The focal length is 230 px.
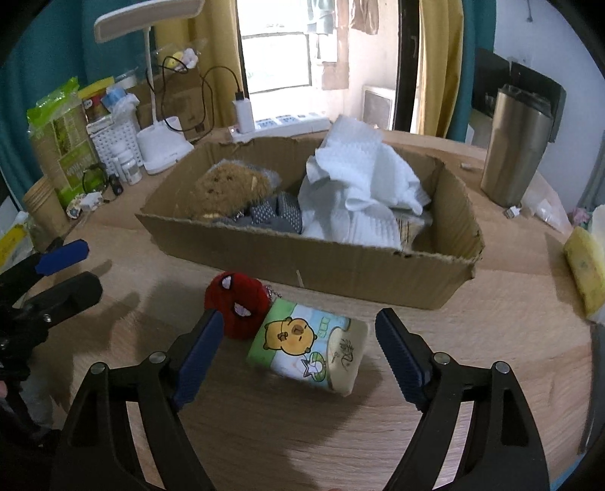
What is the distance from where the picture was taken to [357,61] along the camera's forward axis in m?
1.766

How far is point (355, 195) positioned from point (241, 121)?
0.283 meters

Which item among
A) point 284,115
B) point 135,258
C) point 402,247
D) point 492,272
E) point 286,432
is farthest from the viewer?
point 284,115

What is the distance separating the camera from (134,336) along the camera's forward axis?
154 millimetres

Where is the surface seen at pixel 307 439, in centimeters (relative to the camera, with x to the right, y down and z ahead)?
(0.5, 11.6, 10.5)

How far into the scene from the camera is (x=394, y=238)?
145 mm

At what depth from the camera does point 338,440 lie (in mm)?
102

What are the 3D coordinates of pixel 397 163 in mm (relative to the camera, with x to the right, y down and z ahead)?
(77, -65, 162)

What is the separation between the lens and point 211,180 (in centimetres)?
18.0

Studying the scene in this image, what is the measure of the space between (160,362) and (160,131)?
16.99 inches

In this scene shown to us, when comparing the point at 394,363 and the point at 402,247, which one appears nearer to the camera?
the point at 394,363

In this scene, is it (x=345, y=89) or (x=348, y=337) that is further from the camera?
(x=345, y=89)

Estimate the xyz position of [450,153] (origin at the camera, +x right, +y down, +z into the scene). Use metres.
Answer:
(0.278, -0.171, 0.337)

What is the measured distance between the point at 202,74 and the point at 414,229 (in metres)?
0.593

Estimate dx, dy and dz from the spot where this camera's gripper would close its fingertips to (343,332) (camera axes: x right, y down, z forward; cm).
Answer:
(2.5, 1.4, -0.2)

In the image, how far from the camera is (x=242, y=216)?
7.48 inches

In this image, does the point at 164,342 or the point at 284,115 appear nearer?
the point at 164,342

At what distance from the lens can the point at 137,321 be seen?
163mm

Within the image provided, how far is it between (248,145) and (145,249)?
0.539 feet

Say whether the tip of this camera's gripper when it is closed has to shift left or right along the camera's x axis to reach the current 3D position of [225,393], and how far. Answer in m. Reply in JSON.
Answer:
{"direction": "left", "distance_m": 0.050}

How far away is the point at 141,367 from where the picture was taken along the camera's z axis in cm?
6.1

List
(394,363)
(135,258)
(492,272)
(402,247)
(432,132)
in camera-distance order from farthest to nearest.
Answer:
(432,132)
(135,258)
(492,272)
(402,247)
(394,363)

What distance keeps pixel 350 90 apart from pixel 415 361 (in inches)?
103.82

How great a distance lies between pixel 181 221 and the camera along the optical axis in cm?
14.0

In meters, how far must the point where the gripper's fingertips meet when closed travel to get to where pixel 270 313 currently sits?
0.021

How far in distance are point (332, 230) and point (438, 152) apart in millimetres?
326

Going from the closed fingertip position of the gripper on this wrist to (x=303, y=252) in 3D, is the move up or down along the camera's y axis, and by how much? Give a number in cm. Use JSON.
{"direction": "up", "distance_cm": 3.3}
